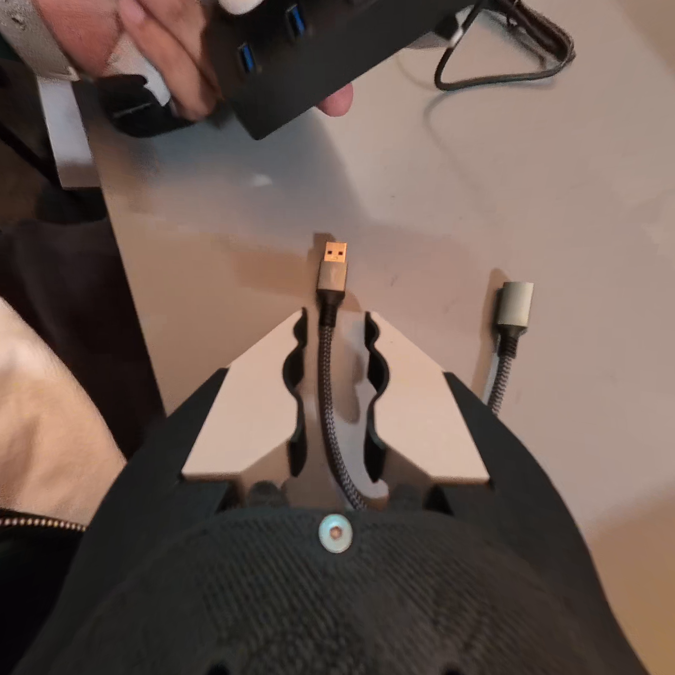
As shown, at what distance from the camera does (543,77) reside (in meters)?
0.217

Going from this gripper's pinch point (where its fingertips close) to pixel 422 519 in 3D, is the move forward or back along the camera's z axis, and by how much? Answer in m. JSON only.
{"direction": "back", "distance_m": 0.101}

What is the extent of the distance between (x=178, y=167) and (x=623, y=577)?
1.087 feet

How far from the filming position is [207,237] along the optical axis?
161 mm

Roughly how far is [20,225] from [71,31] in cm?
22.0

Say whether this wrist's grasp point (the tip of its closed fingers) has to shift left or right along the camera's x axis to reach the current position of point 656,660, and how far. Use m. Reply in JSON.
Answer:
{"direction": "right", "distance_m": 0.157}

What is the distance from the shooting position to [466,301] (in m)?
0.172

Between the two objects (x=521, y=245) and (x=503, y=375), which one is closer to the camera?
(x=503, y=375)

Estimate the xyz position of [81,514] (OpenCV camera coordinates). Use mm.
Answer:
(-157, 108, 173)

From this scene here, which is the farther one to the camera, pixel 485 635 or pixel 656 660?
pixel 656 660

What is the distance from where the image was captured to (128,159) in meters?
0.165

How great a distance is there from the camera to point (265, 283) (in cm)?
15.9

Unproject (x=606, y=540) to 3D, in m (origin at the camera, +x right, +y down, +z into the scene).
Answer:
(0.142, 0.108, 0.150)

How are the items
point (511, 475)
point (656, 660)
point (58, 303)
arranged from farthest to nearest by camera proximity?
1. point (58, 303)
2. point (656, 660)
3. point (511, 475)

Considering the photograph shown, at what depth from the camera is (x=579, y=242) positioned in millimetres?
192

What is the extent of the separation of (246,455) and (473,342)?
0.145m

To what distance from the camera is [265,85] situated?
0.357 ft

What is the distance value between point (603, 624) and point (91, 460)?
0.242 metres

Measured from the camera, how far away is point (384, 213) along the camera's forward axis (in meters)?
0.179

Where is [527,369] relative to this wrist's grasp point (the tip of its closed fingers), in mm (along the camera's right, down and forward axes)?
(112, 33, 15)

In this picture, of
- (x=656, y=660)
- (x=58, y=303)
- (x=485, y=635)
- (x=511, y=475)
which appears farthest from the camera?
(x=58, y=303)

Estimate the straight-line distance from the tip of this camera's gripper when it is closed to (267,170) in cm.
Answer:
10.1

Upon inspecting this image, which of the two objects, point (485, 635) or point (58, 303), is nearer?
point (485, 635)

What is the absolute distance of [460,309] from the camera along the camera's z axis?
0.171 metres

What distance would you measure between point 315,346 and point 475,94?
0.738ft

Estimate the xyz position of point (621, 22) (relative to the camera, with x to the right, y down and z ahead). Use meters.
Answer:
(0.252, -0.279, 0.251)

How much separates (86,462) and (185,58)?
0.753 feet
